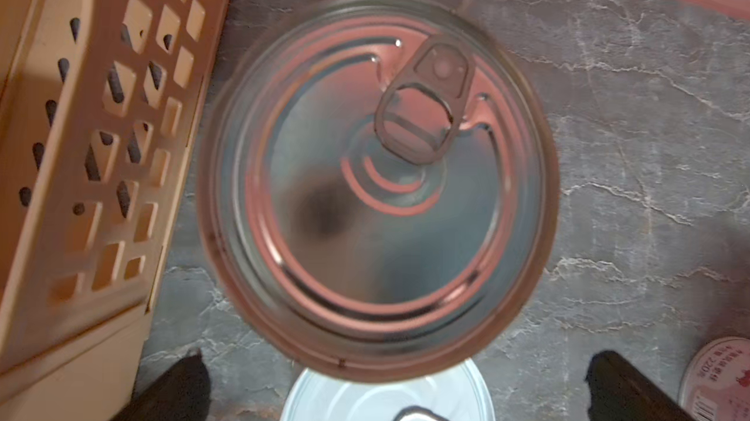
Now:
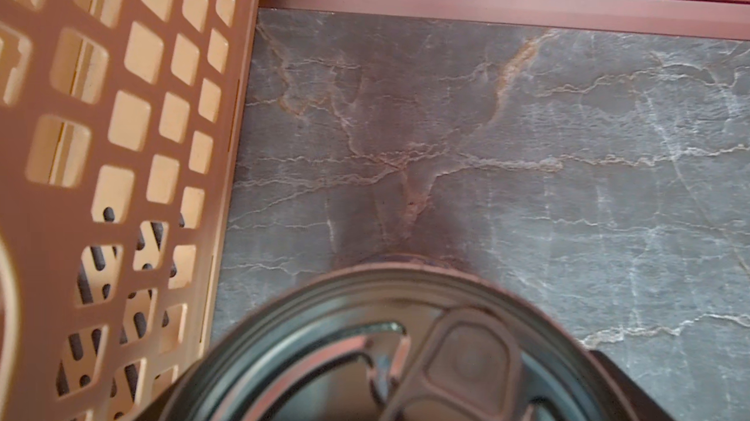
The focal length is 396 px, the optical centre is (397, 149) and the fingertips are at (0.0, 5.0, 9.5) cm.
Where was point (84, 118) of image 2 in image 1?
out of view
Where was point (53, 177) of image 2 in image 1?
out of view
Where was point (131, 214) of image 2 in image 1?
out of view
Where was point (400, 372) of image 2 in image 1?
[398, 69]
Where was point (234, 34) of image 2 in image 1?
out of view
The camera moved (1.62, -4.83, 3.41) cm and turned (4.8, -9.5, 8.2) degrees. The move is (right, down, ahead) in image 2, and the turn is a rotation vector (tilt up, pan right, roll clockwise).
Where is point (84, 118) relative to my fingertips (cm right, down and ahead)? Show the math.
Same point in image 1: out of view, so can't triangulate
Depth: about 10.1 cm
Right of the camera = (x - centre x) * depth / focal length = (84 - 397) * 10.1 / 396 = -8.0 cm
Down from the camera = (y - centre y) * depth / focal length = (118 - 149) * 10.1 / 396 = -0.8 cm
From the fingertips = (right, down, depth) - fingertips = (-8.0, -0.8, 10.1) - (0.0, 5.0, 9.5) = (-8.0, -5.8, 0.6) cm
Would closing now pinch that exact spot? no
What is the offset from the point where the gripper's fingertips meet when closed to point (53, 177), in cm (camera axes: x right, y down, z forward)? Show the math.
Same point in image 1: out of view, so can't triangulate
Depth: about 9.4 cm
Right of the camera = (x - centre x) * depth / focal length = (53 - 397) * 9.4 / 396 = -8.2 cm
Down from the camera = (y - centre y) * depth / focal length = (177 - 149) * 9.4 / 396 = 0.7 cm
From the fingertips = (right, down, depth) - fingertips = (-8.2, 0.7, 9.4) - (0.0, 5.0, 9.5) = (-8.2, -4.3, -0.1) cm
Would closing now pinch that exact spot? no
